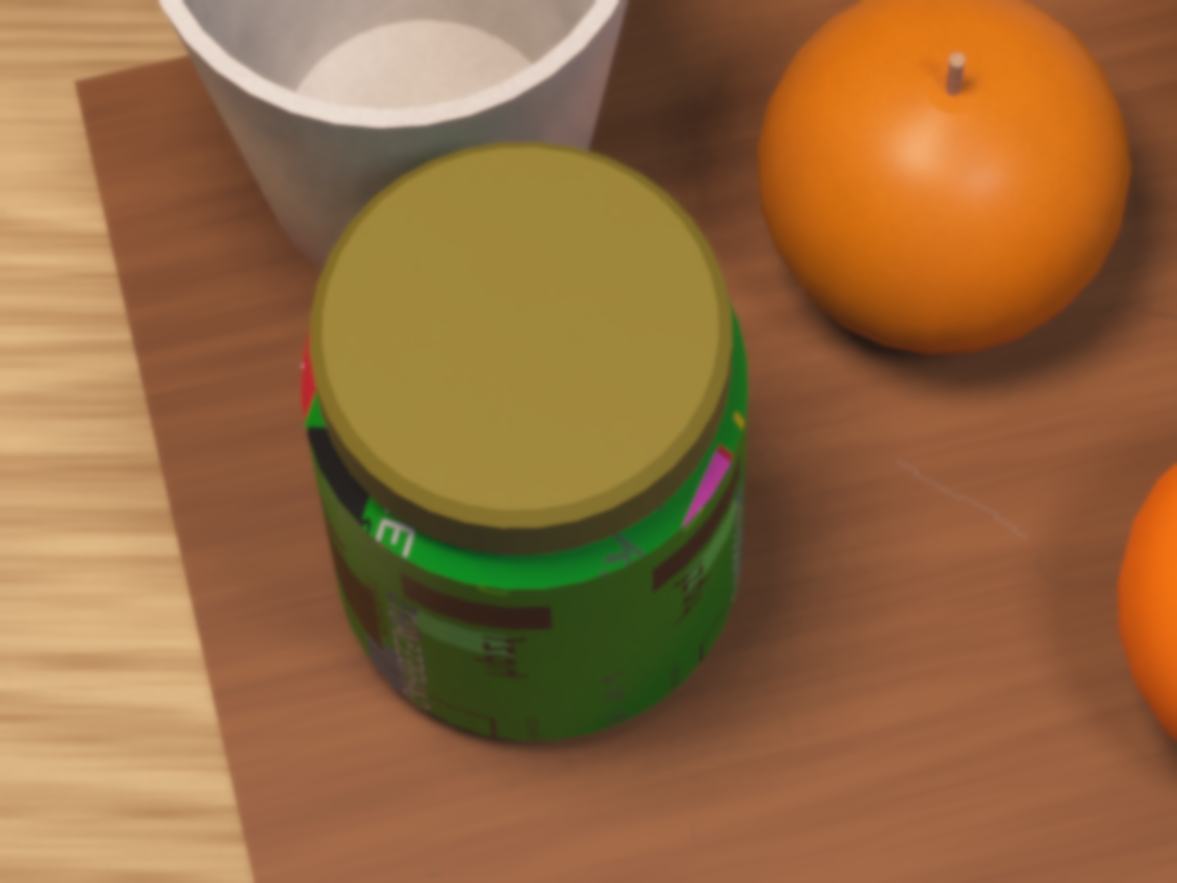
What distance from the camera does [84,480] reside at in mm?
726

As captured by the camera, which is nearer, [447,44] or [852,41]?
[852,41]

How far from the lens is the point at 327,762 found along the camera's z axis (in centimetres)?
70.4

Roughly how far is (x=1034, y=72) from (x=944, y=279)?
3.7 cm

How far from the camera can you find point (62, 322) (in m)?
0.737

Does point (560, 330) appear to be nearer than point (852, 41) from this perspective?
Yes

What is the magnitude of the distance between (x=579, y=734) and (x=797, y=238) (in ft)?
0.291

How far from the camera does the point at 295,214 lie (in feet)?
2.333

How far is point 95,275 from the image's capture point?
740 millimetres

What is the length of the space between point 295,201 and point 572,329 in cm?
8.9

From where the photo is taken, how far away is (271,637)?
713mm

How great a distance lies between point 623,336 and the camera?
2.059 feet

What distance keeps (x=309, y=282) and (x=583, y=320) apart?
0.120 m

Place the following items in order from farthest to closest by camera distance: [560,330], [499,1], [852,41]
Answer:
[499,1], [852,41], [560,330]

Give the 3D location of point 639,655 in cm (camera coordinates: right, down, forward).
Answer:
(0.8, 3.4, 67.5)

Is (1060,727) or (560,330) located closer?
(560,330)

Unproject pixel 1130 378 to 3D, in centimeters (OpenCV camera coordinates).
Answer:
(9.3, -1.1, 72.8)

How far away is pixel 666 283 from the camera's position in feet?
2.070

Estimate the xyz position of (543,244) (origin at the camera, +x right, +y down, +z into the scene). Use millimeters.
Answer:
(-7, -29, 634)

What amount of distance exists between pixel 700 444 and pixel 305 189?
0.097 metres

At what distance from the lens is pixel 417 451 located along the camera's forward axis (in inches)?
24.46

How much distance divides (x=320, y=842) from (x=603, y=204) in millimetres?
128

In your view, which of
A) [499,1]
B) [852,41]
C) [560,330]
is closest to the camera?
[560,330]
